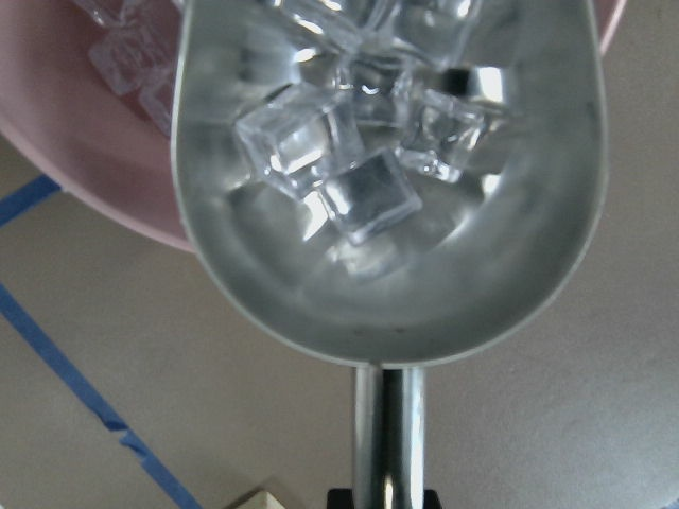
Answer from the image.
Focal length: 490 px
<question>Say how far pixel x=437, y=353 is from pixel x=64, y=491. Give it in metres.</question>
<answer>Pixel x=437, y=353 and pixel x=64, y=491 sit about 0.267 meters from each other.</answer>
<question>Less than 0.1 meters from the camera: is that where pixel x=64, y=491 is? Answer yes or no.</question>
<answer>no</answer>
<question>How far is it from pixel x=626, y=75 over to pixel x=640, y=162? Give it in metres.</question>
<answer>From pixel x=626, y=75 to pixel x=640, y=162 it is 0.048 meters.</answer>
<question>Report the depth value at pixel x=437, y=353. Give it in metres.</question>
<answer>In this image, the depth of pixel x=437, y=353 is roughly 0.103 meters.</answer>
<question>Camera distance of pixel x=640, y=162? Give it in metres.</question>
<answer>The z-distance from the camera to pixel x=640, y=162 is 0.268 meters.</answer>
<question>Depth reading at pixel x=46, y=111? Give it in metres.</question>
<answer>As far as I can tell, pixel x=46, y=111 is 0.157 meters from the camera.</answer>
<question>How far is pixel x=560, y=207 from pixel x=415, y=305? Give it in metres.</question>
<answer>Taking depth into account, pixel x=560, y=207 and pixel x=415, y=305 are 0.041 meters apart.</answer>
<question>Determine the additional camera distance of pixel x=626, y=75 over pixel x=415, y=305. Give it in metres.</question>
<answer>The front-to-back separation from pixel x=415, y=305 back to pixel x=626, y=75 is 0.140 meters.</answer>
